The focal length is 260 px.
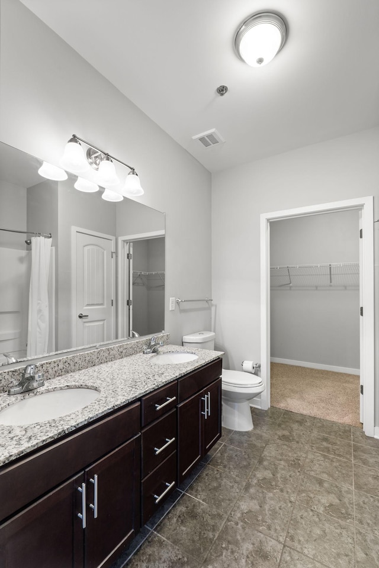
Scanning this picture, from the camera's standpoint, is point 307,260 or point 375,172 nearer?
point 375,172

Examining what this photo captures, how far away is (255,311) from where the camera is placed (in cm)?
283

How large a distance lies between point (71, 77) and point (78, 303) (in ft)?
4.42

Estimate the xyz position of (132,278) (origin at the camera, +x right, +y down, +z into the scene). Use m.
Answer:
(-0.43, -0.04, 1.98)

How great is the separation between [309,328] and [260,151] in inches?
111

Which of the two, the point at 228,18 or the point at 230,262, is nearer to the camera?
the point at 228,18

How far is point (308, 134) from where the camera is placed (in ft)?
7.90

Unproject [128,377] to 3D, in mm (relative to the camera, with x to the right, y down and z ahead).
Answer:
(-330, 507, 1426)

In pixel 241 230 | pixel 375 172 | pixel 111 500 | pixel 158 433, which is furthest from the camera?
pixel 241 230

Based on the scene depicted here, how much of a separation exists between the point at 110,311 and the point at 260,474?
1.52 metres

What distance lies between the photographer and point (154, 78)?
5.89 ft

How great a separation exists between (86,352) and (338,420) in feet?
8.00

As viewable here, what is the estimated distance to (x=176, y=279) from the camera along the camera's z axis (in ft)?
8.14

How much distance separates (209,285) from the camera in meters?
3.07

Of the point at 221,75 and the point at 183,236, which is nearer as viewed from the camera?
the point at 221,75

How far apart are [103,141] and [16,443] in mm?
1732

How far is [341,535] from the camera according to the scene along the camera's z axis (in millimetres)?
1360

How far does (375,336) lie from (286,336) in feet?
7.08

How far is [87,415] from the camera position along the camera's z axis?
0.98 m

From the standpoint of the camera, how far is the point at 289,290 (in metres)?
4.37

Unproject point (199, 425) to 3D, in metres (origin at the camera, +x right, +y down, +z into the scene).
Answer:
(0.07, 0.93, 1.73)

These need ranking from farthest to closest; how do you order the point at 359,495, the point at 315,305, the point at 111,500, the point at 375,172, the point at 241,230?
the point at 315,305
the point at 241,230
the point at 375,172
the point at 359,495
the point at 111,500

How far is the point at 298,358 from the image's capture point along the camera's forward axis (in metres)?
4.28
